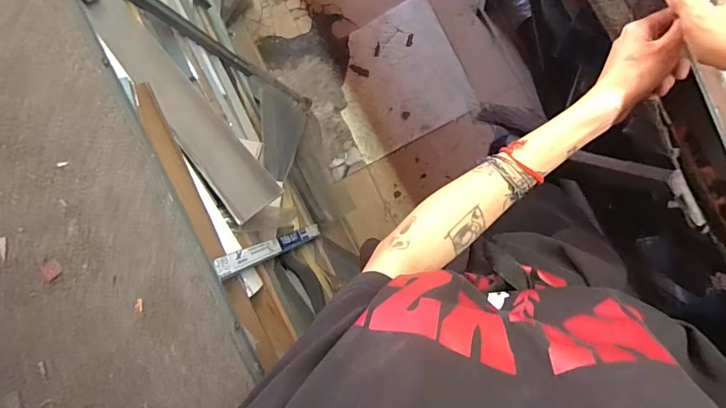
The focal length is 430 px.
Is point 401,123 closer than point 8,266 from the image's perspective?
No

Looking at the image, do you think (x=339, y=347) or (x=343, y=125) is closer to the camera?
(x=339, y=347)

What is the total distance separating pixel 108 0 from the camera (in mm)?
581

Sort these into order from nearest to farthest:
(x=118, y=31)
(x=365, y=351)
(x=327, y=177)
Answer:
1. (x=365, y=351)
2. (x=118, y=31)
3. (x=327, y=177)

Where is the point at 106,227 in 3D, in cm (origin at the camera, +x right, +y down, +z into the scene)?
(-24.2, 2.2, 40.8)

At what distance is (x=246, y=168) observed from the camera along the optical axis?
2.004 ft

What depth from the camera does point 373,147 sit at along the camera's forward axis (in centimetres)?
136.5

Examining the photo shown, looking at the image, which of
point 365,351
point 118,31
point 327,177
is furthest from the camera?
point 327,177

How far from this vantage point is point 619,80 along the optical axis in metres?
0.373

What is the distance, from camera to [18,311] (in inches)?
16.98

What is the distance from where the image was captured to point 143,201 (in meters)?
0.400

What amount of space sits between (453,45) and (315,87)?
0.446 meters

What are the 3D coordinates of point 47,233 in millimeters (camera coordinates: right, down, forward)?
(-305, 29, 416)

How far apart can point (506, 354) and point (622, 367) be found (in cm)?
5.9

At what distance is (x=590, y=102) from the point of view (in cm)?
37.7

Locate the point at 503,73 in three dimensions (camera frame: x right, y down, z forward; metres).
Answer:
(0.413, -0.387, 1.277)

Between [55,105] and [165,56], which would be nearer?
[55,105]

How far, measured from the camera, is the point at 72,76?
40.6 cm

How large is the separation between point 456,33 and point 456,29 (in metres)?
0.011

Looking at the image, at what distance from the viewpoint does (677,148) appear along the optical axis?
0.422m

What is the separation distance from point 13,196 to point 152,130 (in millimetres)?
159

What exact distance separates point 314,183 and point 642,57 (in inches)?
38.16

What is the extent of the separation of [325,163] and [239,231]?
0.673 m
